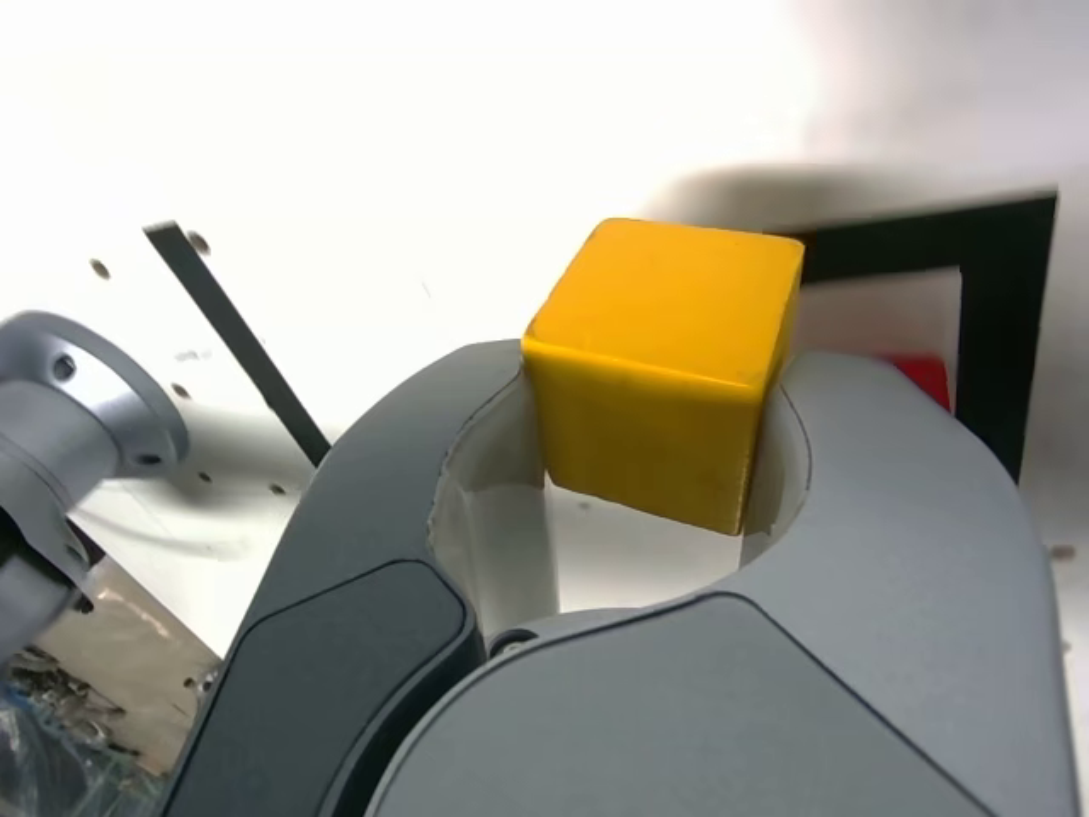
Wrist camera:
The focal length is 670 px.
Question: Pushing the black strip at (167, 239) in a straight line until it touches the yellow cube at (655, 344): which way does the black strip travel in the camera's view, right or left? Format: JSON
Answer: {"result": "right"}

Question: Which is horizontally closer to the right edge of the image, the yellow cube at (655, 344) or the black strip? Format: JSON
Answer: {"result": "the yellow cube"}

Question: If an ultrasonic sensor beside the lens pinged both, which echo would return last: the yellow cube at (655, 344) or the black strip? Format: JSON
Answer: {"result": "the black strip"}

Question: To touch the yellow cube at (655, 344), would the camera have to travel farther than the black strip is from it? Format: JSON
Answer: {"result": "no"}

